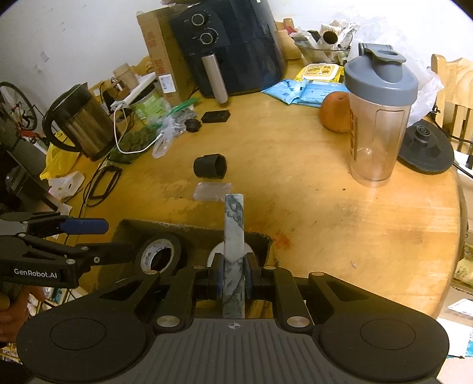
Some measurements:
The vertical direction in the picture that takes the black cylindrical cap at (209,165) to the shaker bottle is up.
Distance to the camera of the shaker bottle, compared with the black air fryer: closer.
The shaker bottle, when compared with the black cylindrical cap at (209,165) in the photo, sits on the right.
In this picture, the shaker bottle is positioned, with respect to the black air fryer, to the right.
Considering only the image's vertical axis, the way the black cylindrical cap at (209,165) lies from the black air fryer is down.
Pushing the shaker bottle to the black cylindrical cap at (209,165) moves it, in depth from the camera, farther
